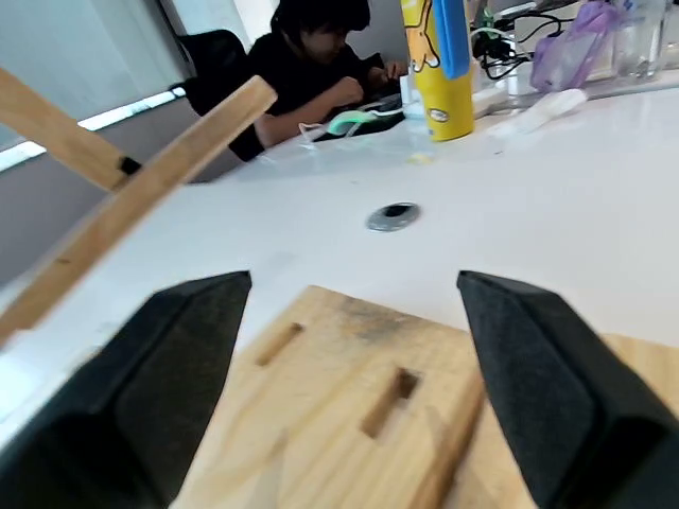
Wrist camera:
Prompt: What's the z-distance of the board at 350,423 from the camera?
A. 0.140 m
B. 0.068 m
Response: A

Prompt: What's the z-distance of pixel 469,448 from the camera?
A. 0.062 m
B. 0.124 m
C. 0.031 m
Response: B

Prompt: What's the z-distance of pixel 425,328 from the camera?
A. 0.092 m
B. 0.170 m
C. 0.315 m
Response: B

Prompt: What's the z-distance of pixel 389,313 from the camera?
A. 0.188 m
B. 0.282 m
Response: A

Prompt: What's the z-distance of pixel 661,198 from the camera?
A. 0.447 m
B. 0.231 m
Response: B

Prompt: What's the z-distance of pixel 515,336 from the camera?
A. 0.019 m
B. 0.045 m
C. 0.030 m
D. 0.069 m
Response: D

